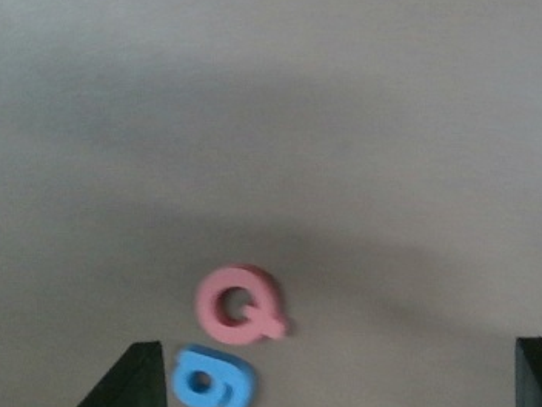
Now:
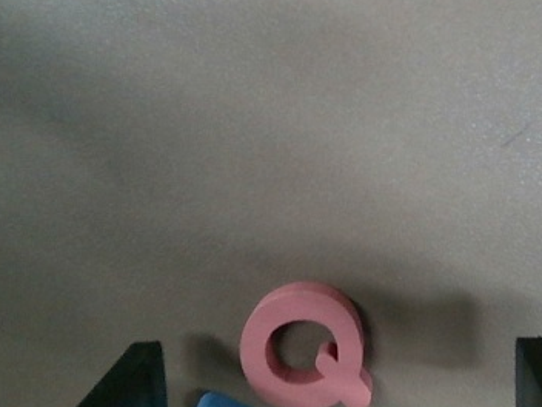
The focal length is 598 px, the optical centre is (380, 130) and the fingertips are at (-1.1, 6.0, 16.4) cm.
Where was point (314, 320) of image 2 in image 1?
[241, 286]
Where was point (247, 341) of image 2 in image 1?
[198, 304]
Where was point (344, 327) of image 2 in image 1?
[260, 290]
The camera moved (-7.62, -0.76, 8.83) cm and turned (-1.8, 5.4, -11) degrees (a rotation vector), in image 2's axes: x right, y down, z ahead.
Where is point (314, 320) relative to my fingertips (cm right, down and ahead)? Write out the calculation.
Match in image 1: (241, 286)
Lens distortion: small
Without the rotation = (241, 286) rotated by (1.8, -5.4, 11) degrees = (155, 235)
Disparity in x = 155 − 314 = -159 px
Pixels from centre = 155 − 380 = -225 px
Depth = (focal length × move right − pixels from centre × move ahead) ÷ disparity = (598 × (-7.62) − (-225) × 8.83) ÷ (-159) = (-4556.76 − (-1986.75)) ÷ (-159) = -2570.01 ÷ (-159) = 16.2 cm
Right of the camera = (x − centre x) × depth ÷ focal length = (314 − 380) × 16.2 ÷ 598 = -1.8 cm
Down from the camera = (y − centre y) × depth ÷ focal length = (320 − 130) × 16.2 ÷ 598 = 5.1 cm
From the fingertips = (right, down, depth) − fingertips = (-1.8, 5.1, 16.2) − (-1.1, 6.0, 16.4) = (-0.7, -0.9, -0.2) cm
Between the fingers? yes
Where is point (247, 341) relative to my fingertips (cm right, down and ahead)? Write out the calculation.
Match in image 1: (198, 304)
Lens distortion: small
Without the rotation = (198, 304) rotated by (1.8, -5.4, 11) degrees = (107, 246)
Disparity in x = 107 − 247 = -140 px
Pixels from centre = 107 − 380 = -273 px
Depth = (focal length × move right − pixels from centre × move ahead) ÷ disparity = (598 × (-7.62) − (-273) × 8.83) ÷ (-140) = (-4556.76 − (-2410.59)) ÷ (-140) = -2146.17 ÷ (-140) = 15.3 cm
Right of the camera = (x − centre x) × depth ÷ focal length = (247 − 380) × 15.3 ÷ 598 = -3.4 cm
Down from the camera = (y − centre y) × depth ÷ focal length = (341 − 130) × 15.3 ÷ 598 = 5.4 cm
From the fingertips = (right, down, depth) − fingertips = (-3.4, 5.4, 15.3) − (-1.1, 6.0, 16.4) = (-2.3, -0.6, -1.1) cm
Between the fingers? maybe
